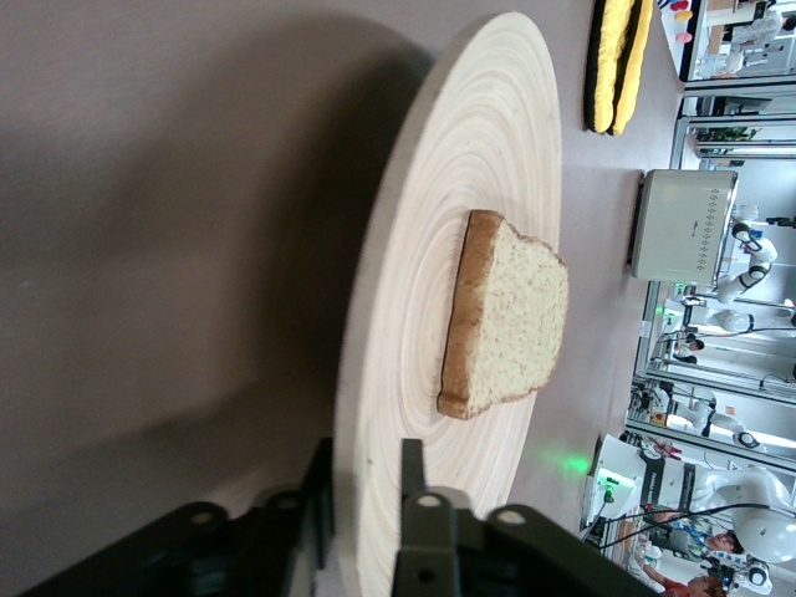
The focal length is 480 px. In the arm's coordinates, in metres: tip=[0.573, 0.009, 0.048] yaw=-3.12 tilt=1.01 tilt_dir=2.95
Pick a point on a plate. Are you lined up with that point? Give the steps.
Plate: at (423, 249)
Where the gripper would land if lowered straight down: (264, 442)
Gap right in the image ≈ 0.072 m
Gap up in the image ≈ 0.069 m
Image right, in the arm's axes = (cos(yaw), sin(yaw)) = (cos(-3.12), sin(-3.12)) = (-1.000, -0.022)
Image up, in the arm's axes = (-sin(yaw), cos(yaw)) = (0.022, -1.000)
Move = gap right × image right + gap up × image up = 0.072 × (-1.000, -0.022) + 0.069 × (0.022, -1.000) = (-0.070, -0.071) m
Goal = tip + move = (0.573, 0.009) + (-0.070, -0.071) = (0.503, -0.062) m
Distance to move = √((-0.070)² + (-0.071)²) = 0.100 m
Lined up (within 0.02 m)? 0.100 ≥ 0.02, so no
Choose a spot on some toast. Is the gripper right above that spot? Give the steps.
Toast: at (510, 319)
Where the gripper would land if lowered straight down: (264, 442)
Gap right in the image ≈ 0.155 m
Gap up in the image ≈ 0.016 m
Image right, in the arm's axes = (cos(yaw), sin(yaw)) = (cos(-3.12), sin(-3.12)) = (-1.000, -0.022)
Image up, in the arm's axes = (-sin(yaw), cos(yaw)) = (0.022, -1.000)
Move = gap right × image right + gap up × image up = 0.155 × (-1.000, -0.022) + 0.016 × (0.022, -1.000) = (-0.155, -0.019) m
Goal = tip + move = (0.573, 0.009) + (-0.155, -0.019) = (0.418, -0.010) m
Distance to move = √((-0.155)² + (-0.019)²) = 0.156 m
Lined up (within 0.02 m)? 0.156 ≥ 0.02, so no
